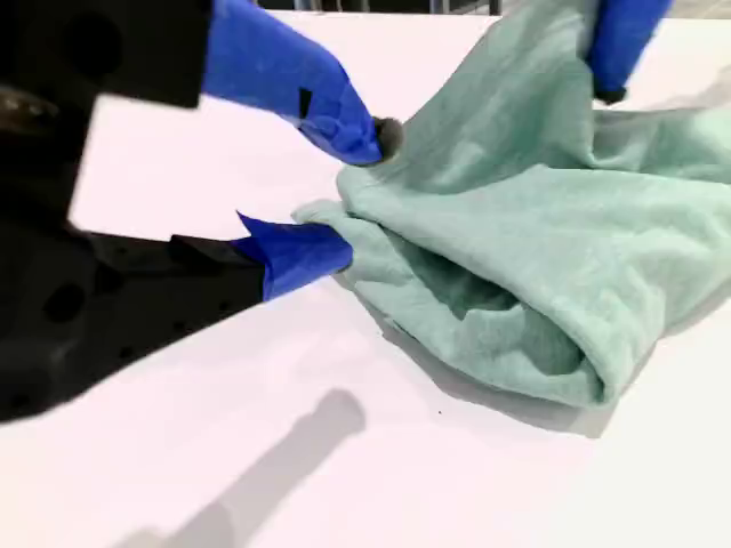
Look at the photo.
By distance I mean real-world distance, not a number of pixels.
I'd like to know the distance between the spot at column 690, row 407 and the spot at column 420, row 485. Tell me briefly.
7.8 cm or so.
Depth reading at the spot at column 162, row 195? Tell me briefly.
The depth is 27.8 cm.
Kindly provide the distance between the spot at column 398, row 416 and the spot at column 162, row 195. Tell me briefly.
20.5 cm
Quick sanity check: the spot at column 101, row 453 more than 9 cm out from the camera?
yes
